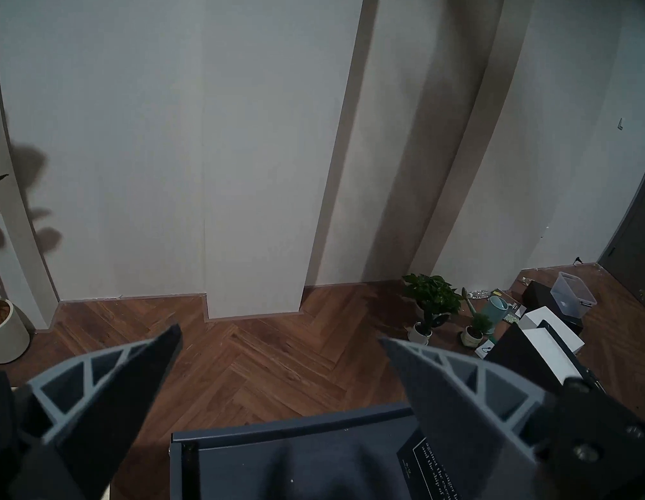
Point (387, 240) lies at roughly 74.6 inches from the camera.
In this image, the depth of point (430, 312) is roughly 64.9 inches.
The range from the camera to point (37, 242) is 47.1 inches.
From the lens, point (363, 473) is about 14.7 inches away.
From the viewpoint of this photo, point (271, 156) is 46.0 inches away.
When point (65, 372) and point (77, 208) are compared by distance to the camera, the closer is point (65, 372).
